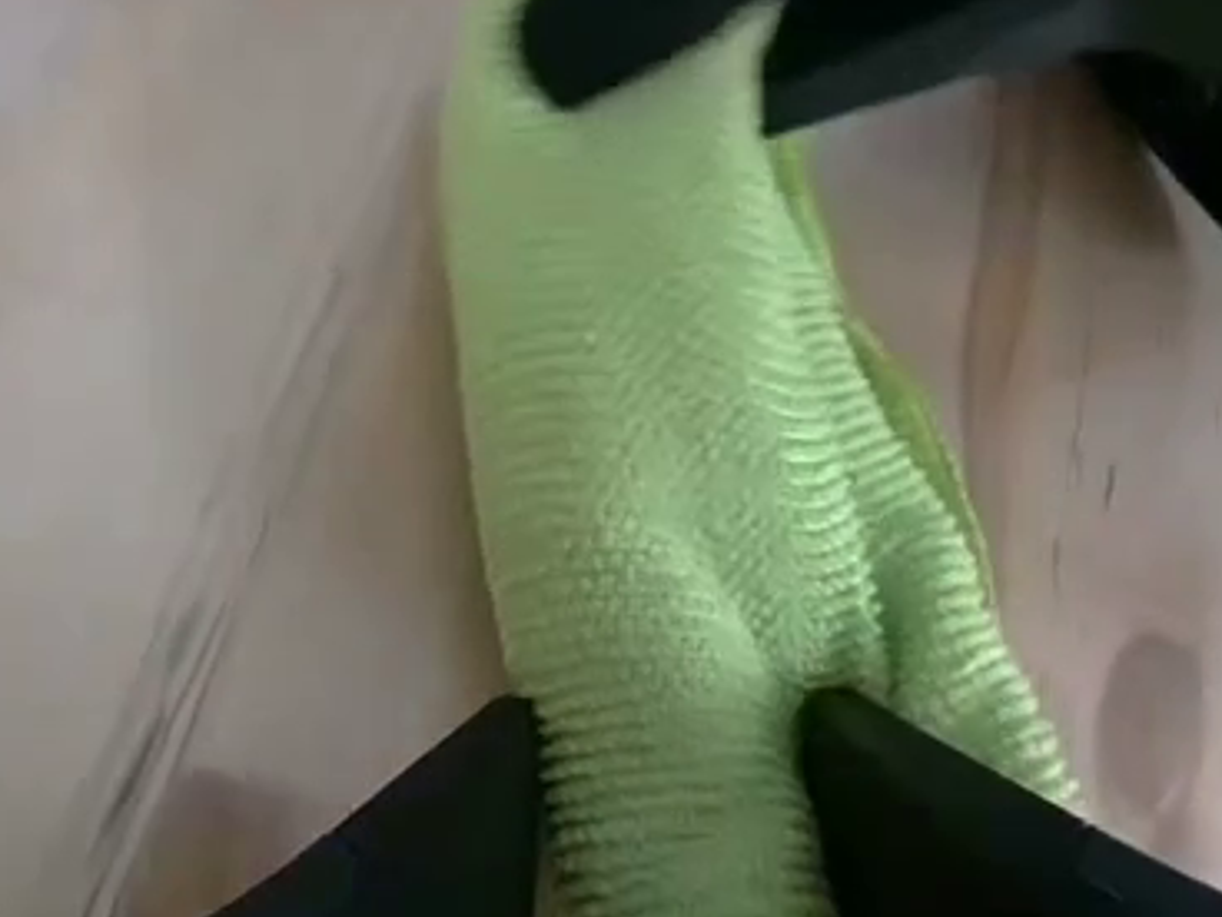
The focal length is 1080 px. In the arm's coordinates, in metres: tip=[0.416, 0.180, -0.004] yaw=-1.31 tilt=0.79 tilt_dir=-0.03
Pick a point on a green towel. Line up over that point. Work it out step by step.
Green towel: at (722, 513)
Going straight down, the gripper lands at: (680, 737)
Offset right in the image ≈ 0.002 m
Offset up in the image ≈ 0.021 m
Image right, in the arm's axes = (cos(yaw), sin(yaw)) = (cos(-1.31), sin(-1.31)) = (0.258, -0.966)
Image up, in the arm's axes = (-sin(yaw), cos(yaw)) = (0.966, 0.258)
Move = offset right × image right + offset up × image up = 0.002 × (0.258, -0.966) + 0.021 × (0.966, 0.258) = (0.021, 0.003) m
Goal = tip + move = (0.416, 0.180) + (0.021, 0.003) = (0.437, 0.183) m
Length of the move = √(0.021² + 0.003²) = 0.021 m
Lined up to begin with (within 0.02 m)? 0.021 ≥ 0.02, so no
